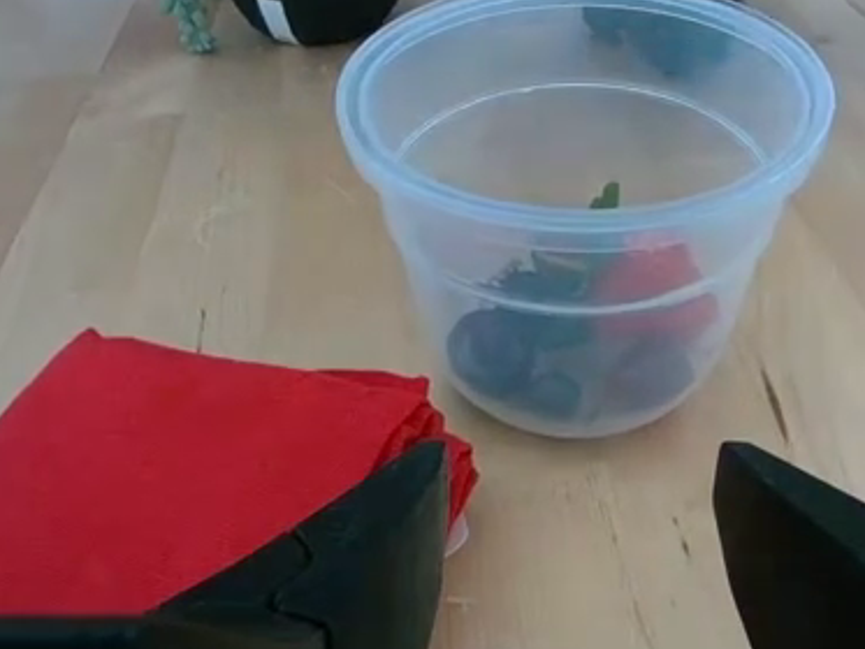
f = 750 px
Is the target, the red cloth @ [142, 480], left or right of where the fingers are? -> Left.
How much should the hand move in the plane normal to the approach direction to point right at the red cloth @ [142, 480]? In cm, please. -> 9.0 cm left, 2.5 cm down.
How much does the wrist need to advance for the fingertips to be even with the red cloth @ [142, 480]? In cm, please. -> Approx. 4.2 cm.
